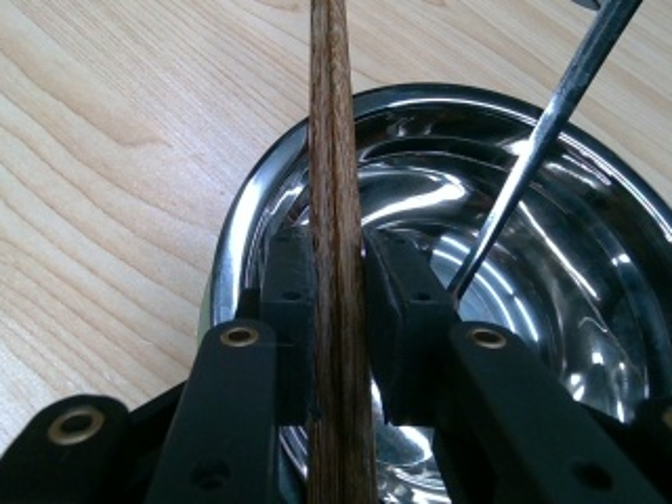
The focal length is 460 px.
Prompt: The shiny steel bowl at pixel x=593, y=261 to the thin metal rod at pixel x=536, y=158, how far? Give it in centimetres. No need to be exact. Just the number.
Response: 4

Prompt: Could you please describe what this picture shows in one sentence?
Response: A black gripper holds a pair of slim brown wooden sticks, which look like chopsticks, above a shiny metal bowl with a metal utensil handle leaning in it, on a light wood-grain surface.

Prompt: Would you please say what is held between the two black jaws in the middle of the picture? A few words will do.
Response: Brown wooden sticks, likely chopsticks

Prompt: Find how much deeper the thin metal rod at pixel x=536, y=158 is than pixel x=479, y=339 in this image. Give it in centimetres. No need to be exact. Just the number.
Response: 7

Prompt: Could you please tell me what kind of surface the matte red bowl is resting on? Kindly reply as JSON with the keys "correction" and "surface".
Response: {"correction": "The bowl is shiny and silver-coloured, not matte red.", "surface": "light wood-grain tabletop"}

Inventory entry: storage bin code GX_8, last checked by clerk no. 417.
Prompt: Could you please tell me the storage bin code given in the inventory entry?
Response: The storage bin code is GX_8.

